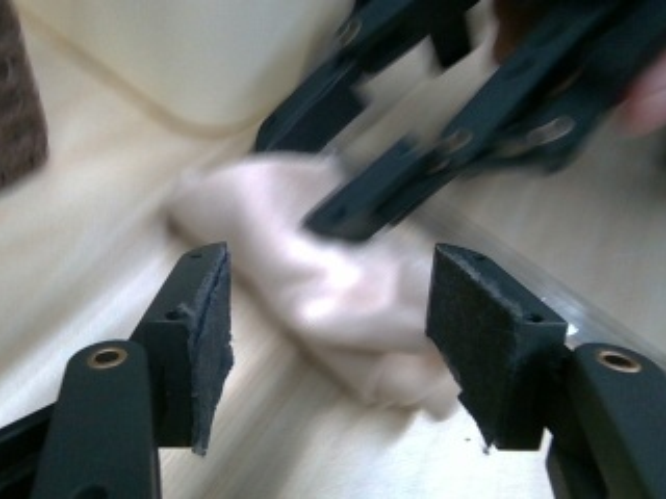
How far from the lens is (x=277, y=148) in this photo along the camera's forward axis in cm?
14.7

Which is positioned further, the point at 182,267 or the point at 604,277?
the point at 604,277

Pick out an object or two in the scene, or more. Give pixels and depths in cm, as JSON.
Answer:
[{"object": "cloth", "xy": [340, 302], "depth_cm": 12.6}]

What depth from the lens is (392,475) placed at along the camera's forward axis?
0.13 meters

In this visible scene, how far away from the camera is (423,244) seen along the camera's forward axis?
7.15 inches

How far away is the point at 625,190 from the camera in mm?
243

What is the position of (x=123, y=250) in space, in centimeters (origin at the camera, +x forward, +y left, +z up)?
(14.3, 6.9, 0.0)

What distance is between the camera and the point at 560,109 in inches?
4.55

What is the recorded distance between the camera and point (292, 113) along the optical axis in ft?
0.47

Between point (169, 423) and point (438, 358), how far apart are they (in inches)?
2.49

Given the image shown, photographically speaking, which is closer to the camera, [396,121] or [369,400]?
[369,400]

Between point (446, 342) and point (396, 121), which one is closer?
point (446, 342)

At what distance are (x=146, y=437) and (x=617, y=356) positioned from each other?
0.06 meters

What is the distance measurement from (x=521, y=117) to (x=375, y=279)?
0.06 m

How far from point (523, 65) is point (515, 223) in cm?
9.8

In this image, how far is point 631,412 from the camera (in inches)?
2.22

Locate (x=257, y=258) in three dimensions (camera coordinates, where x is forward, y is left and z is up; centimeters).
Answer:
(12.8, 2.2, -0.3)

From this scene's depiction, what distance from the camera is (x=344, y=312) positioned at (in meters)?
0.12
